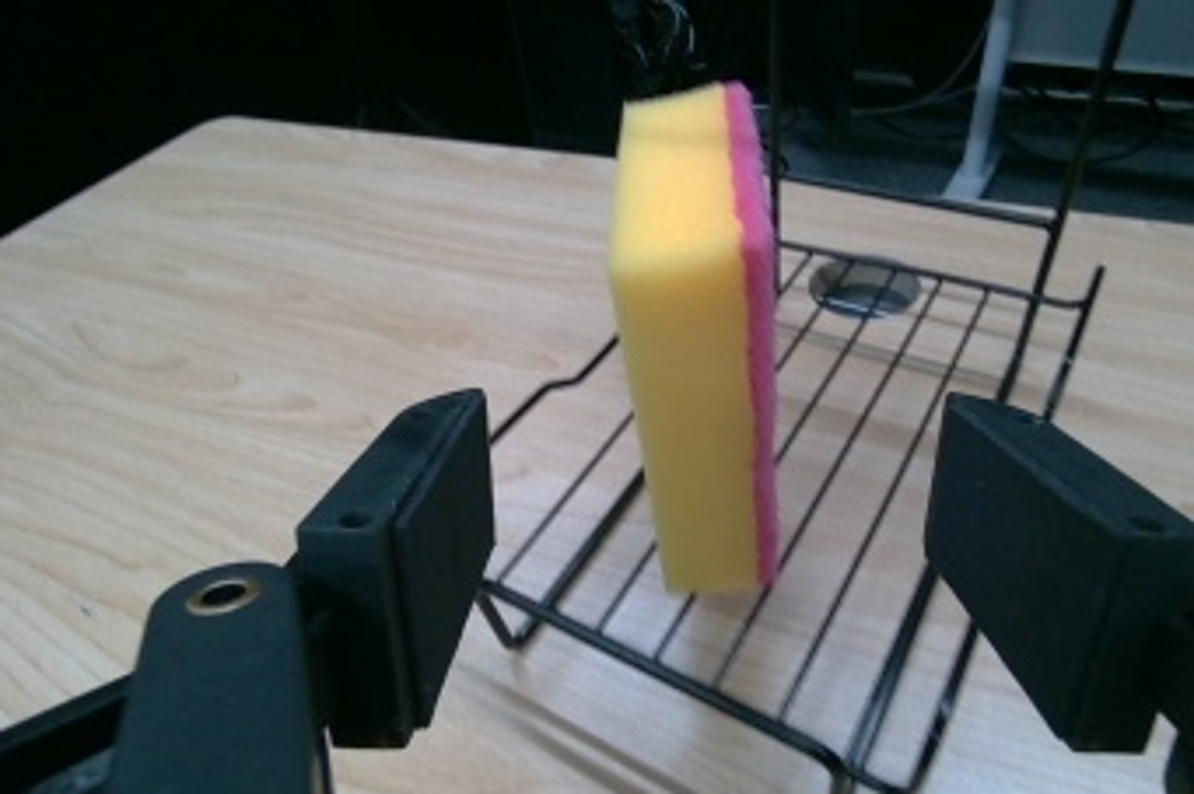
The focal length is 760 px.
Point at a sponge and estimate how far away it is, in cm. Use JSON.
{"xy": [691, 232], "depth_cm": 13.6}
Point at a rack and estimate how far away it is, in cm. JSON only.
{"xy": [828, 655], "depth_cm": 22.6}
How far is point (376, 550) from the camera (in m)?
0.068
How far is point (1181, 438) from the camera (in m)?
0.265
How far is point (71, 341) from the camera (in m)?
0.407
